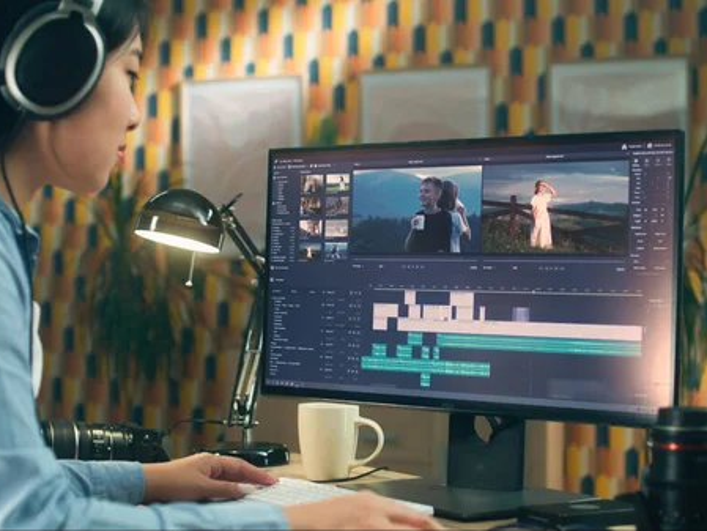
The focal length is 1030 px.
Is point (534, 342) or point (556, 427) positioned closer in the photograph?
point (534, 342)

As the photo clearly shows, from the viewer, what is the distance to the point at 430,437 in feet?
8.38

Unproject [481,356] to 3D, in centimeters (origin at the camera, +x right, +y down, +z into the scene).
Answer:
(17, 12, 136)

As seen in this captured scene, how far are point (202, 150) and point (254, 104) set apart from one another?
291 millimetres

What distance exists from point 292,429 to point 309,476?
1.09 m

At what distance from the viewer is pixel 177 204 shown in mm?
1648

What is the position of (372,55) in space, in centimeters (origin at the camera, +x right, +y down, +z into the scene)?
(8, -84, 413)

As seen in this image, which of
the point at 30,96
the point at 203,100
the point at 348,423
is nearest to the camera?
the point at 30,96

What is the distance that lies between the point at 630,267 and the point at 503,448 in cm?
31

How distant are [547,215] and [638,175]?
0.12m

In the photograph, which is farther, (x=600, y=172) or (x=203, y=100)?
(x=203, y=100)

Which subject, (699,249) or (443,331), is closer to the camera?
(443,331)

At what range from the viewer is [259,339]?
1.74 metres

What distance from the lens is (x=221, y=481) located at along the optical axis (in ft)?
4.39

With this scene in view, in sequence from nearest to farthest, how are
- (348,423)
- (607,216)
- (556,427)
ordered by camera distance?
(607,216) < (348,423) < (556,427)

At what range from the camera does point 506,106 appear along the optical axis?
3.95 meters

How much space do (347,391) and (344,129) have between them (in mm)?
2802

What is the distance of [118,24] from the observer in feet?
3.72

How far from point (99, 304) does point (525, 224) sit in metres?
2.84

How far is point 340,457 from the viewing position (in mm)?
1521

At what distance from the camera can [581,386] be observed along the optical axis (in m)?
1.29

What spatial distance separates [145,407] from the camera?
4361 millimetres

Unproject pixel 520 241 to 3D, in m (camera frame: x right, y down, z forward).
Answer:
(0.22, -0.03, 1.34)
